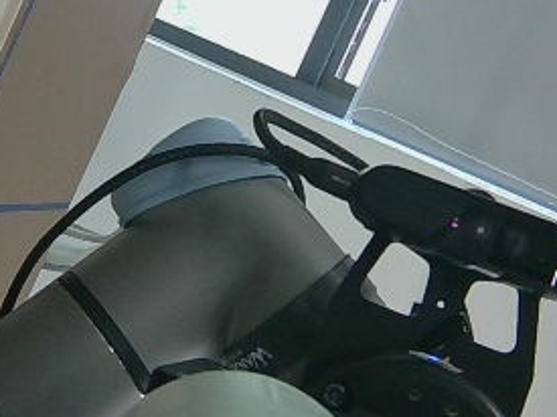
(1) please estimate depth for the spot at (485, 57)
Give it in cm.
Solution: 237.4 centimeters.
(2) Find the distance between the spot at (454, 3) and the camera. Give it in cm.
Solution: 238.1 centimeters.
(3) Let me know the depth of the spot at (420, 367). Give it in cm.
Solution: 32.5 centimeters.
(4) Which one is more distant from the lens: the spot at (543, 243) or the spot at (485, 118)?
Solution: The spot at (485, 118).
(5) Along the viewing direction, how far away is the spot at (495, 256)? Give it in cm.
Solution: 33.3 centimeters.
